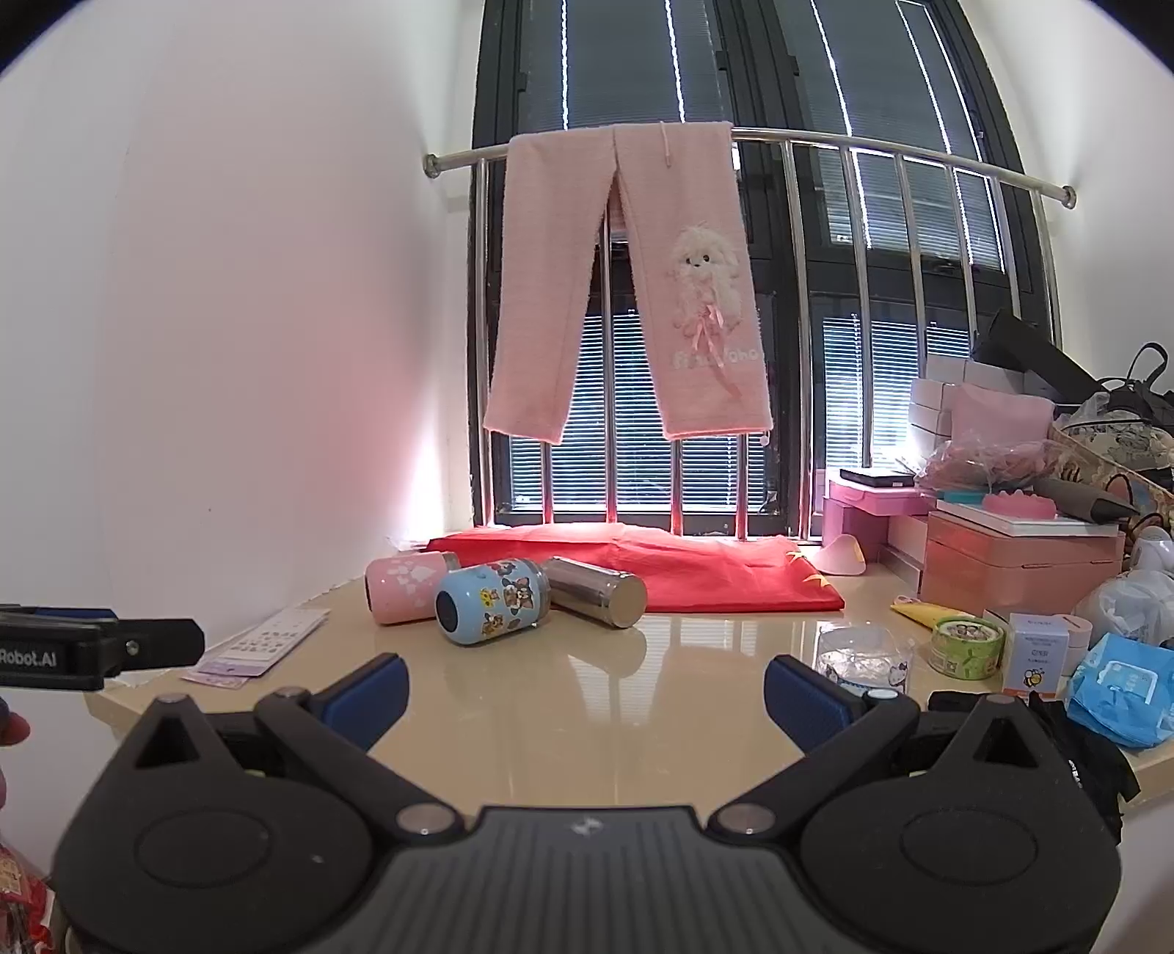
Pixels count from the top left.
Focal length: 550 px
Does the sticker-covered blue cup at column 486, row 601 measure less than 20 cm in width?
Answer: yes
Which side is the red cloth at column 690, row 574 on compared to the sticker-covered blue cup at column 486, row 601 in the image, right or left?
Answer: right
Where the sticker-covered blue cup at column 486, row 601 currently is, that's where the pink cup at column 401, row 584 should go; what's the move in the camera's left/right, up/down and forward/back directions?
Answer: right 11.8 cm, down 0.9 cm, back 6.1 cm
